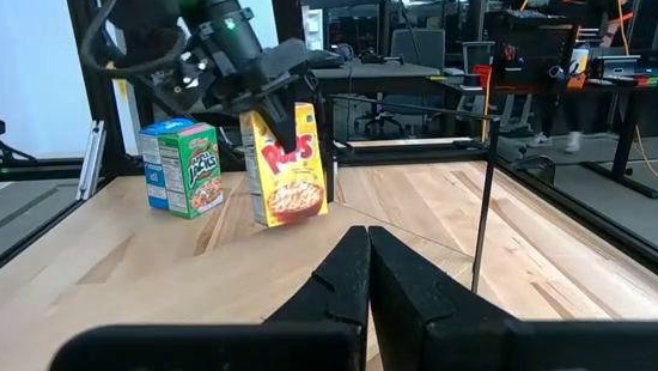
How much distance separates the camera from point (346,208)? 579 millimetres
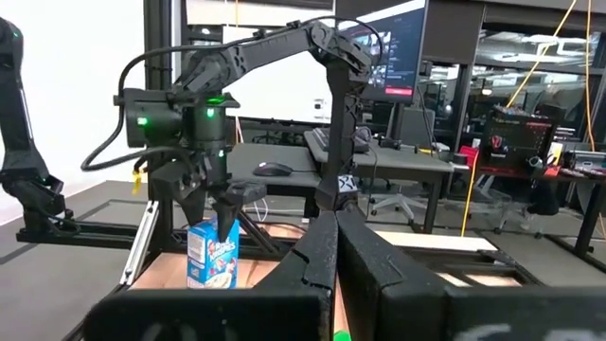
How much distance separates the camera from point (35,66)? 2401 millimetres
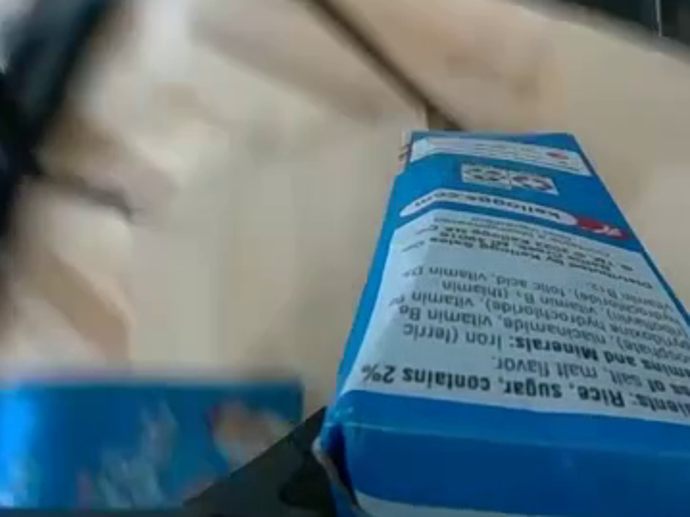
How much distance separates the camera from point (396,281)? 84 millimetres
